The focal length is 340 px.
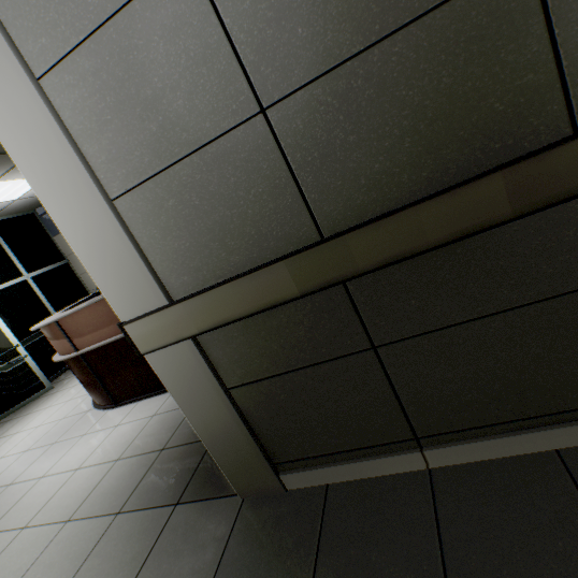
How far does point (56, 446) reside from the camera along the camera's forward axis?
152 inches

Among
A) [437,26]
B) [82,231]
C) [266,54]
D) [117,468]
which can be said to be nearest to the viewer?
[437,26]

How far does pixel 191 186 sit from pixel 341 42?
27.6 inches

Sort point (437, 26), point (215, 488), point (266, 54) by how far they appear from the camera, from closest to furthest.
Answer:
point (437, 26)
point (266, 54)
point (215, 488)

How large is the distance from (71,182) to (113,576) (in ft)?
6.48

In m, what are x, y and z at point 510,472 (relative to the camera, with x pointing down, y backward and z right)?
(0.72, -1.36, 0.88)

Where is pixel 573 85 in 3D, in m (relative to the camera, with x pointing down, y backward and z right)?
(-0.57, -0.91, 0.79)

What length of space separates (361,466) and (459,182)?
132cm

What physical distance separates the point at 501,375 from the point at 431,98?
1033mm

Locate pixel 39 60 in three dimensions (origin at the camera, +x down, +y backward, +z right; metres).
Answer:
(-0.83, -1.25, -0.91)

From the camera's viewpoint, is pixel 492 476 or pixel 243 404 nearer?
pixel 492 476

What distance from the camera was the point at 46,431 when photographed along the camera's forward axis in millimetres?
4456

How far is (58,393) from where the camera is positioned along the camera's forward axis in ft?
19.3

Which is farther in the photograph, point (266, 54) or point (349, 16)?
point (266, 54)

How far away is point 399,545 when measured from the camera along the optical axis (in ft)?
4.37

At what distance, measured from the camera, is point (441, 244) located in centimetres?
112

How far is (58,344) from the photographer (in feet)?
12.9

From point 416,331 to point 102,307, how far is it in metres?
3.21

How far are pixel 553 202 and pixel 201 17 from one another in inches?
48.4

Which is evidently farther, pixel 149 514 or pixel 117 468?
pixel 117 468

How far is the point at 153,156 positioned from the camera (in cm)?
129

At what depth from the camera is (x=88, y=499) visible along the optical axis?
2640 mm

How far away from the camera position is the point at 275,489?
6.00ft
